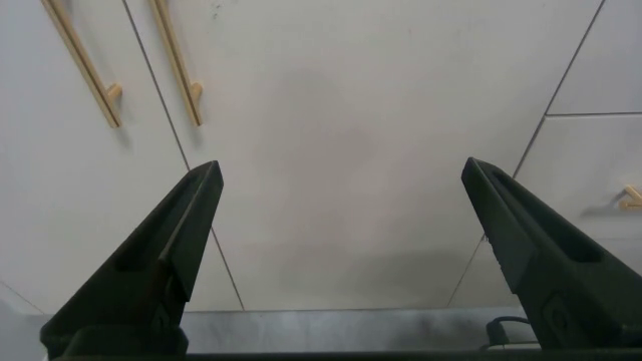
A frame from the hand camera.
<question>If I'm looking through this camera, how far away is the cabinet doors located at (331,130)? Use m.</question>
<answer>~0.360 meters.</answer>
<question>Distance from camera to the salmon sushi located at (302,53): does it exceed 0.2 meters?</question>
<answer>Not visible.</answer>
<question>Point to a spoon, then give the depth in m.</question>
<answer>Can't see any spoon.</answer>
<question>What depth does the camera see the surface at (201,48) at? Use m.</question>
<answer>~0.293 meters.</answer>
